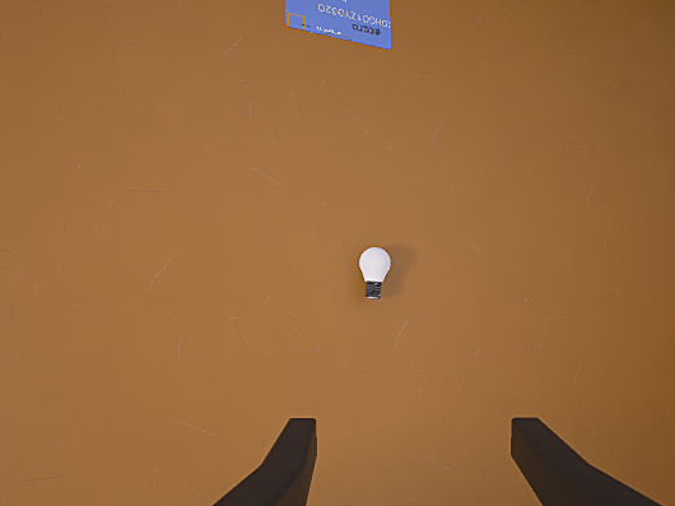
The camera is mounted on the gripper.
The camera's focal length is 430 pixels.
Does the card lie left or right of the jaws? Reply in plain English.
Looks like left.

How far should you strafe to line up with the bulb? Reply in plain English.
Looks like 0.5 centimetres left.

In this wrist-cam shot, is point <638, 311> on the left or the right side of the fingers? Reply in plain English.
I'd say right.

